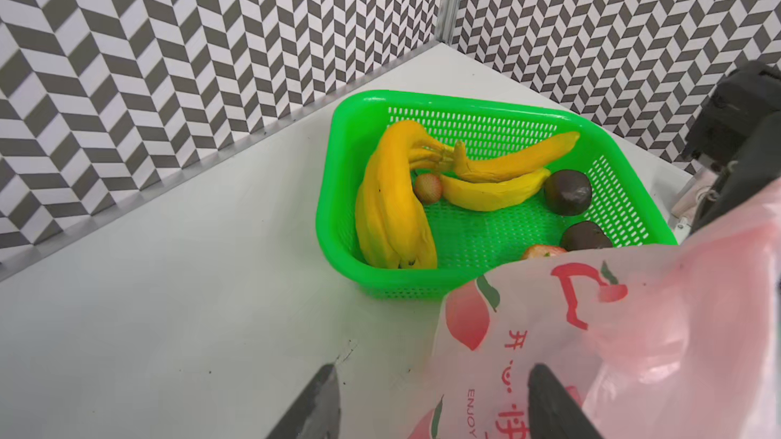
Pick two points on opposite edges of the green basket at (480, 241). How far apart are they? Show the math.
Actual size ≈ 37.0 cm
Opposite edges: (321, 187), (664, 220)
Size in pixels = √((664 − 321)² + (220 − 187)²) = 345 px
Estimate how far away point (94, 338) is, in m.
0.319
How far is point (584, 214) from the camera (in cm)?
50.0
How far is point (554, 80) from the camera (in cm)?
76.4
